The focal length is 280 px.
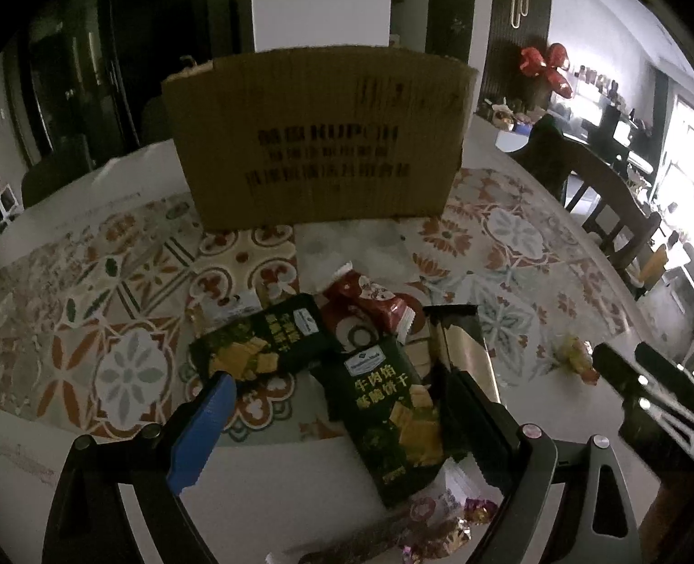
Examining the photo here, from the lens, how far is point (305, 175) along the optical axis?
0.21m

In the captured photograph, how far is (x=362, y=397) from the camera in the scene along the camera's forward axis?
128 mm

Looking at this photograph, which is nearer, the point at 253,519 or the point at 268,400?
the point at 253,519

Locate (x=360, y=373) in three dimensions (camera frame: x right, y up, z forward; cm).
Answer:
(0.7, -4.5, 13.4)

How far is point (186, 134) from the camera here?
0.16 meters

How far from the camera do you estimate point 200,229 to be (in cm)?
24.5

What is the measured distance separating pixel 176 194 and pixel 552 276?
432 millimetres

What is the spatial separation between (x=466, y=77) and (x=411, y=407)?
0.715 ft

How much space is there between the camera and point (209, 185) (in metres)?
0.20

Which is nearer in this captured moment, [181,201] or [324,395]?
[324,395]

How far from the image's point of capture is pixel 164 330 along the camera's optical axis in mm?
171

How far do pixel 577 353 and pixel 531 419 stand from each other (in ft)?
0.20

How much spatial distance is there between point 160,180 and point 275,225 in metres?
0.25

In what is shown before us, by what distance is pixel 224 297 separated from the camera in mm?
191

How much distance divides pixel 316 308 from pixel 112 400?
0.549ft

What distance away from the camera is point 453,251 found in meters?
0.23

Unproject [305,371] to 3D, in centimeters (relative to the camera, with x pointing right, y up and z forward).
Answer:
(-2.5, -5.3, 15.8)

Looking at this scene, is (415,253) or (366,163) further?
(415,253)

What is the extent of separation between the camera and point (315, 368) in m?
0.15

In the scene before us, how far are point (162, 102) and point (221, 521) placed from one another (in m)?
0.72

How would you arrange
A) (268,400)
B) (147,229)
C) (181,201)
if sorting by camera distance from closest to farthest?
(268,400) < (147,229) < (181,201)

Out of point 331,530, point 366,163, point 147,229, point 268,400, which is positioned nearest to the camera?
point 331,530

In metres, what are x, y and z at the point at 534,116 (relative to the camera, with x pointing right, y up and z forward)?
(1.614, 1.453, 1.701)
